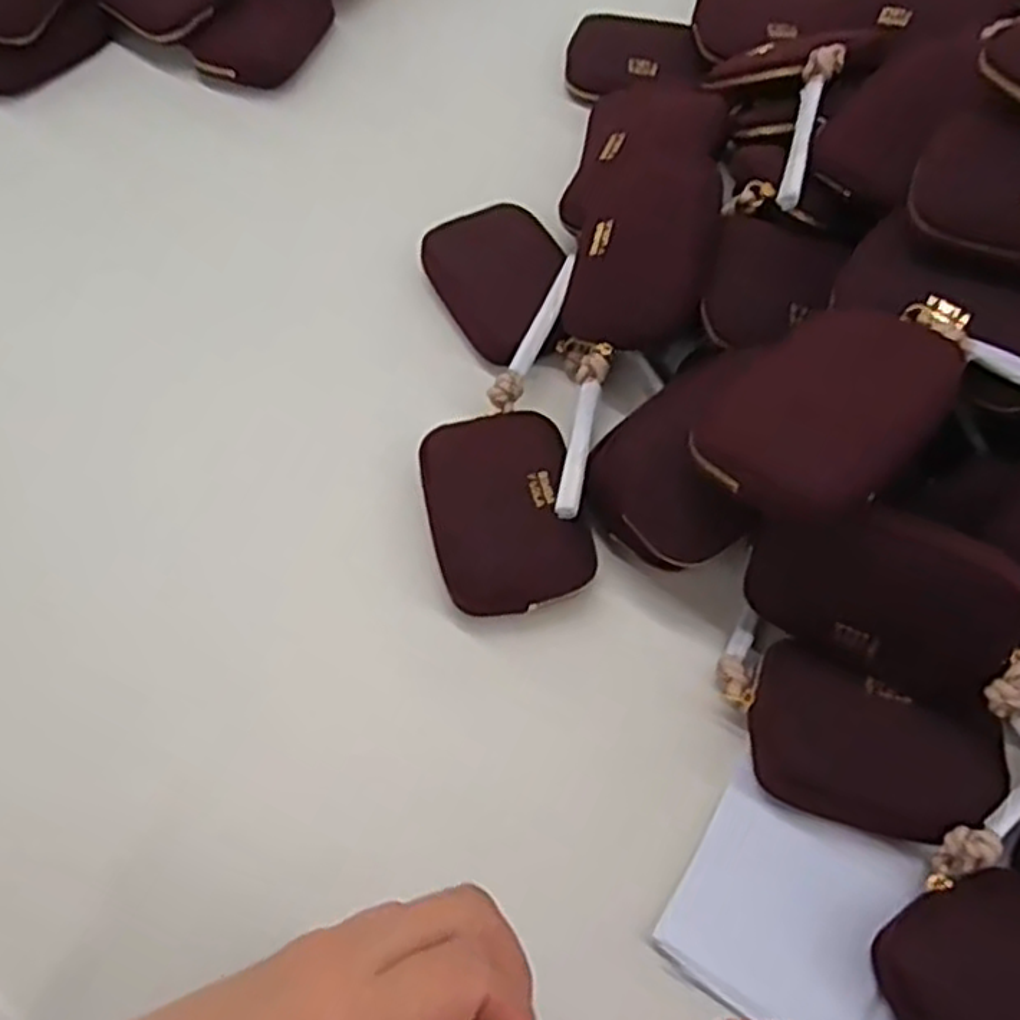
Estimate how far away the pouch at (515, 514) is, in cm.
48.5
